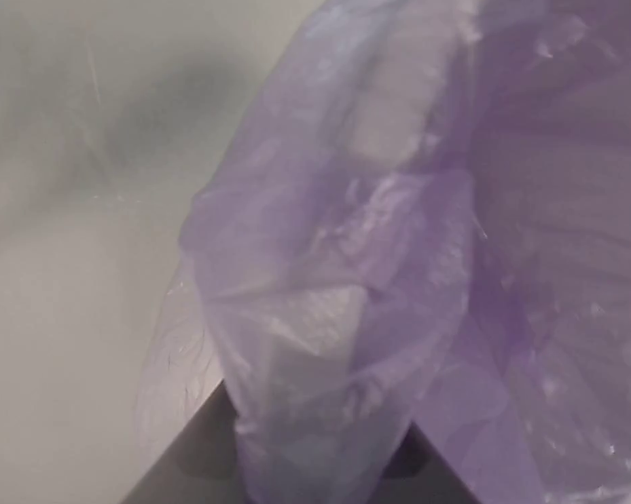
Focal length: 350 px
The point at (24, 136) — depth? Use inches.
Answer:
10.3 inches
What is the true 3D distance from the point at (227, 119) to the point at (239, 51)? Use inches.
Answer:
3.5 inches
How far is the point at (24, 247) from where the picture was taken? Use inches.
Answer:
10.4 inches
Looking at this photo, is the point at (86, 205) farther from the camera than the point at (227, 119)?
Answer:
No
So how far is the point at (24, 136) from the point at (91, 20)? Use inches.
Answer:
5.9 inches
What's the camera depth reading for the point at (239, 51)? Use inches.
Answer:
13.9 inches
